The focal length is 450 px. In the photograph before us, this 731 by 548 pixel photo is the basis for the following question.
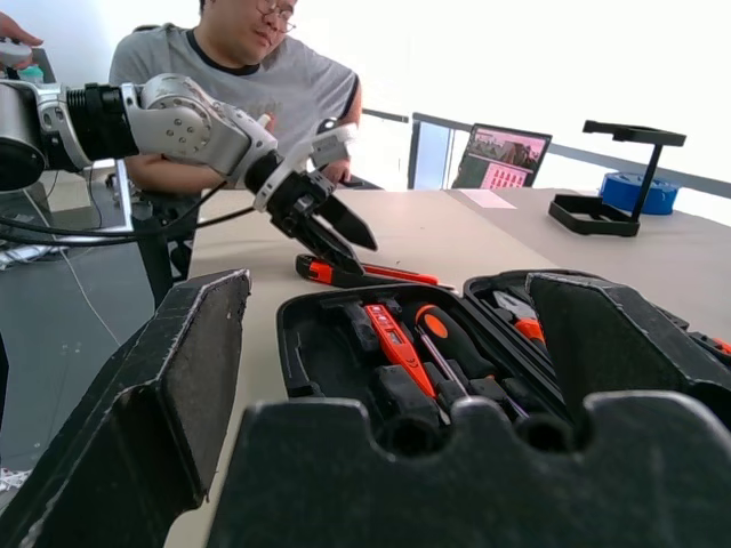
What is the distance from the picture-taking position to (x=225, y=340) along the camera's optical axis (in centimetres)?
8.3

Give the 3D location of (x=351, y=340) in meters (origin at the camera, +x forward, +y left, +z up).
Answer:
(0.315, 0.006, -0.048)

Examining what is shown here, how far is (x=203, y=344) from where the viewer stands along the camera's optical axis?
71 millimetres

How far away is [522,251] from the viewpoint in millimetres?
543

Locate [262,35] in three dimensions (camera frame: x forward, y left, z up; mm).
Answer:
(844, 183, 446)

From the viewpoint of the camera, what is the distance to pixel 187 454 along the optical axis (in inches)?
2.50

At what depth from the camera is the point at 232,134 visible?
388 millimetres

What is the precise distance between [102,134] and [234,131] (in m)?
0.102

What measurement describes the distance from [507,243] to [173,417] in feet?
1.807

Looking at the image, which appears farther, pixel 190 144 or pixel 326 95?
pixel 326 95

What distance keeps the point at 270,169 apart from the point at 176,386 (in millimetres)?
369

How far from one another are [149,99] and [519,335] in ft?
1.086

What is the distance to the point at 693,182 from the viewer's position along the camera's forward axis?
0.828 metres

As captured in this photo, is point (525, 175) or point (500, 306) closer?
point (500, 306)

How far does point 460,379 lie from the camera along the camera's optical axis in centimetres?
27.2

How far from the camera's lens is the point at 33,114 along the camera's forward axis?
0.328 metres

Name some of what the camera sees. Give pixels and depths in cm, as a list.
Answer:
- case [377, 343]: 30.3 cm
- person [246, 80]: 92.6 cm

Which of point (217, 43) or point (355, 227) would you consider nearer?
point (355, 227)
